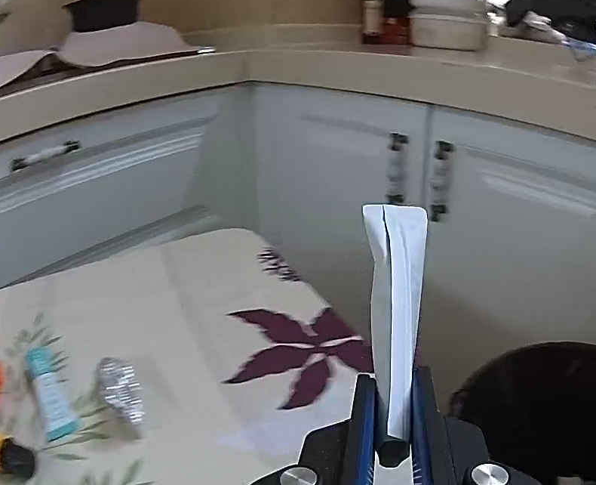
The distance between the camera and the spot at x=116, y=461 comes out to 24.1 centimeters.
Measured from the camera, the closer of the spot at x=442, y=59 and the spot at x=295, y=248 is the spot at x=442, y=59.
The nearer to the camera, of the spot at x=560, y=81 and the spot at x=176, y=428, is the spot at x=176, y=428.
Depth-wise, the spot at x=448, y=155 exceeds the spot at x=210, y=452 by 35.8 centimeters.
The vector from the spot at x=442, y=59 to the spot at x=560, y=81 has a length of 16.3 centimeters.
